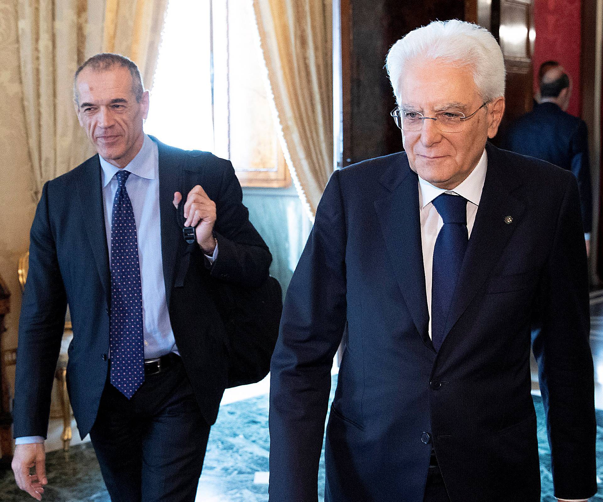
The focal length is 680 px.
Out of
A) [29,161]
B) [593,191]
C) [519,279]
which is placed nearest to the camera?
[519,279]

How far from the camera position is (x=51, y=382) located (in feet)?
6.34

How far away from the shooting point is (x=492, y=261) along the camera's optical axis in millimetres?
1252

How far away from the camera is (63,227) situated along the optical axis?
75.0 inches

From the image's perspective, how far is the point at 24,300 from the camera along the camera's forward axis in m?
1.92

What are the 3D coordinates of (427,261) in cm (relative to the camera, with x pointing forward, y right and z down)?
(131, 24, 2)

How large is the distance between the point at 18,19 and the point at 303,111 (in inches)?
83.2

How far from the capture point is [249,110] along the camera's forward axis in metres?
5.80

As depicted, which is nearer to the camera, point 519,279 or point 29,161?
point 519,279

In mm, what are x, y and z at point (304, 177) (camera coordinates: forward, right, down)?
(5254, 23, -566)

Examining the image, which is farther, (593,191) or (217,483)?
(593,191)

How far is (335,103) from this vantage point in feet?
12.7

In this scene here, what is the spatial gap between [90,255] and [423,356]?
104 centimetres

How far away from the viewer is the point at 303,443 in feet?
4.34

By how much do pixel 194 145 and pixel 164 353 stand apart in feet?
12.5

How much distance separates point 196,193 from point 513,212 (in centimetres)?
91

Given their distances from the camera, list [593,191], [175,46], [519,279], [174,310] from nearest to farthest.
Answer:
[519,279] → [174,310] → [175,46] → [593,191]

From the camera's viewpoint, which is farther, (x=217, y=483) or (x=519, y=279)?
(x=217, y=483)

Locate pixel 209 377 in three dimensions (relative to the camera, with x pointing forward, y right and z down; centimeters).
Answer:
(192, -26, 35)

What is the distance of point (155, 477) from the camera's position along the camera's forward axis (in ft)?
6.20

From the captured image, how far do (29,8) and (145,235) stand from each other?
263 cm

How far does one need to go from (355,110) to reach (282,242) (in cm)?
214

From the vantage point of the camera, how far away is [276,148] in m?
5.76
